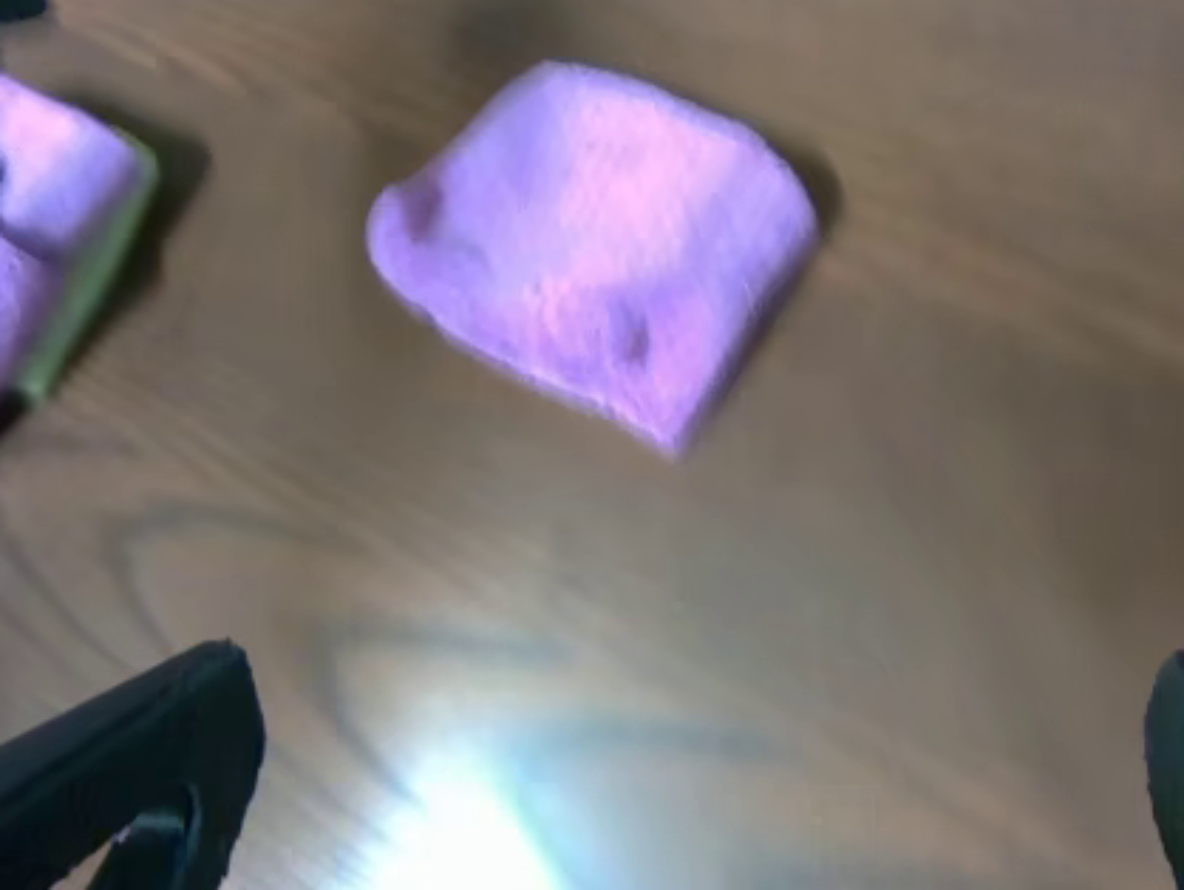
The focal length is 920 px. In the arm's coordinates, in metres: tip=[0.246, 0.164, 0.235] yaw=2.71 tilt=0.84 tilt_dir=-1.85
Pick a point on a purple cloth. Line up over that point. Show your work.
Purple cloth: at (596, 242)
Spot straight below the gripper: (815, 753)
Error right in the image ≈ -0.072 m
Error up in the image ≈ 0.180 m
Image right, in the arm's axes = (cos(yaw), sin(yaw)) = (cos(2.71), sin(2.71)) = (-0.908, 0.418)
Image up, in the arm's axes = (-sin(yaw), cos(yaw)) = (-0.418, -0.908)
Move = error right × image right + error up × image up = -0.072 × (-0.908, 0.418) + 0.180 × (-0.418, -0.908) = (-0.010, -0.194) m
Target = tip + move = (0.246, 0.164) + (-0.010, -0.194) = (0.236, -0.030) m
Length of the move = √((-0.010)² + (-0.194)²) = 0.194 m
Lined up already (within 0.02 m)? 0.194 ≥ 0.02, so no
